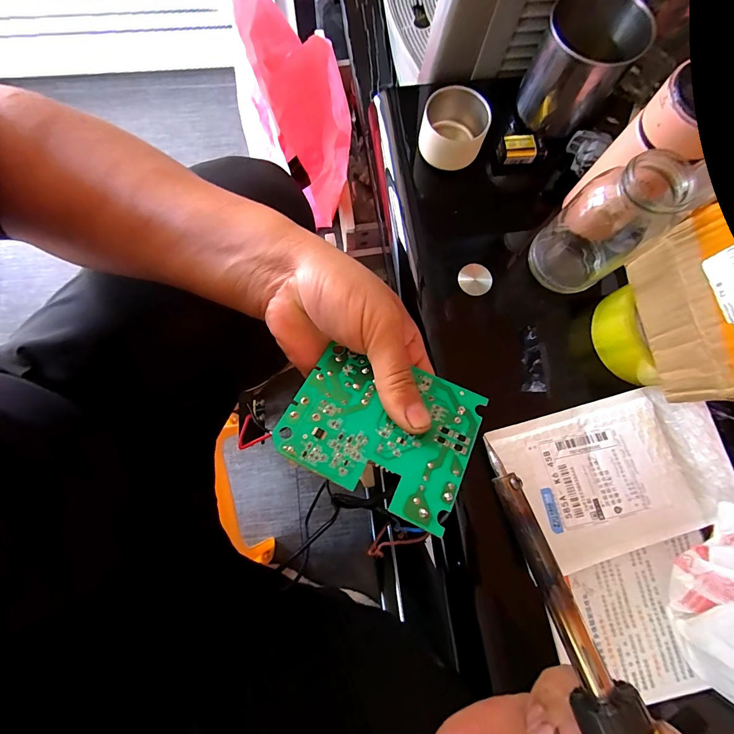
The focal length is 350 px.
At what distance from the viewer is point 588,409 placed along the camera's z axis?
1.092 ft

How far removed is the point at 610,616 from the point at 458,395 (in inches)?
10.38

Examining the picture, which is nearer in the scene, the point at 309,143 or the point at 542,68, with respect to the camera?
the point at 542,68

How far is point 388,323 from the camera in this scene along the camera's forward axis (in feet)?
0.618

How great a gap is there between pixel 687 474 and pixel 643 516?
6.1 centimetres

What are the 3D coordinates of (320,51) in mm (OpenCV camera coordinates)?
(-61, -412, 460)

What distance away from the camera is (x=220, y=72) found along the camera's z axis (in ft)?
2.890

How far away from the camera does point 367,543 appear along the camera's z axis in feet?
2.195

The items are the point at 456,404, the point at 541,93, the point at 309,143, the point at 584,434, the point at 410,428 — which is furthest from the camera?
the point at 309,143

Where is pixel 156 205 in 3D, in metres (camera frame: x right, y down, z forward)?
(-0.127, -0.098, 0.213)

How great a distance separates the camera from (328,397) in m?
0.204

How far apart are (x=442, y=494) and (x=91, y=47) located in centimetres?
126.7

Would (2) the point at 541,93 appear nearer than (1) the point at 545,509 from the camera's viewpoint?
No

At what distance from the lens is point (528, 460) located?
0.310m

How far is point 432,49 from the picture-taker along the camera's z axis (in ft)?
1.265

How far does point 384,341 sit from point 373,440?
0.054 metres

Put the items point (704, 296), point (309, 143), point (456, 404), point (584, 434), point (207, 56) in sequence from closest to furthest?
1. point (456, 404)
2. point (704, 296)
3. point (584, 434)
4. point (309, 143)
5. point (207, 56)

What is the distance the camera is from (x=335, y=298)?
0.612ft

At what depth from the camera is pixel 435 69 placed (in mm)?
401

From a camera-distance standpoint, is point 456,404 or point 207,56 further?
point 207,56

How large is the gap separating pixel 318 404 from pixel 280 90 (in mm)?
507

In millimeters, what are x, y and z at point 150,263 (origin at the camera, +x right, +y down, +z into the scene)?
(-144, -69, 234)

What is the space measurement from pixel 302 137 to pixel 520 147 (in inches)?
14.96
